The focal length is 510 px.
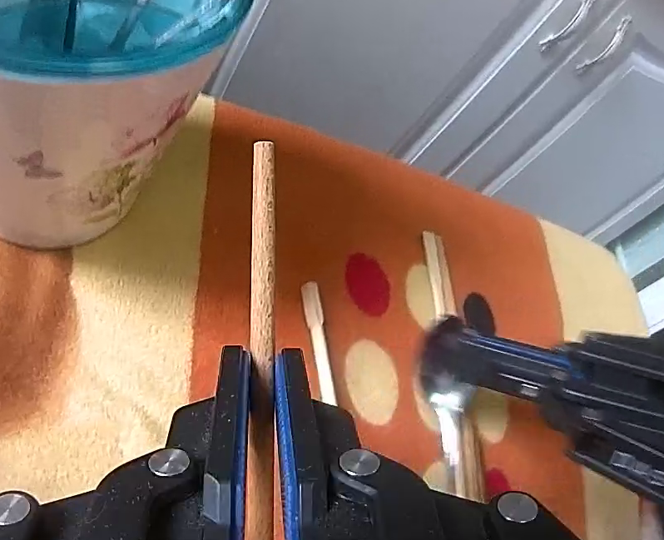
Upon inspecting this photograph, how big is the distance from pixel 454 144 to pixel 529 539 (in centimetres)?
67.9

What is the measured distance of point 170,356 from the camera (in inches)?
7.87

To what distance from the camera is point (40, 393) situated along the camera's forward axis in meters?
0.166

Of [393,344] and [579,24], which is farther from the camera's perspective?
[579,24]

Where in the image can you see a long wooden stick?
(261, 240)

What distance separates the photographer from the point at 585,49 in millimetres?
537

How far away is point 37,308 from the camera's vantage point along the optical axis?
7.06 inches

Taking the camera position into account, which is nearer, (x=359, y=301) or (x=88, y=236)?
(x=88, y=236)

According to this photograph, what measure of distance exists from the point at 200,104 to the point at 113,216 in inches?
4.07

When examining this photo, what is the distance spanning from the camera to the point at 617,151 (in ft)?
2.299

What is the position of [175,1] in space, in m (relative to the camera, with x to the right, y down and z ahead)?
(-0.055, -0.099, 0.163)

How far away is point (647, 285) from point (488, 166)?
43.6cm

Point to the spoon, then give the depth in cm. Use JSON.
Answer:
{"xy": [450, 415], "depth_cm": 25.4}

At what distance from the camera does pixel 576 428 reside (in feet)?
0.536

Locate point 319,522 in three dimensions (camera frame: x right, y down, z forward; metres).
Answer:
(-0.001, 0.039, 0.072)

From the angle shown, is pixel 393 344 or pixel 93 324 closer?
pixel 93 324

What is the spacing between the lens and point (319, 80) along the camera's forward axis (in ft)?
1.933

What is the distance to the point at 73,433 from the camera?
16.6cm

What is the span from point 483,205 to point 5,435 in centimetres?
32.4

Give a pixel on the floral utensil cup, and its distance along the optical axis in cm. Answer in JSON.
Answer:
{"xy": [53, 141], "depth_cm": 12.4}
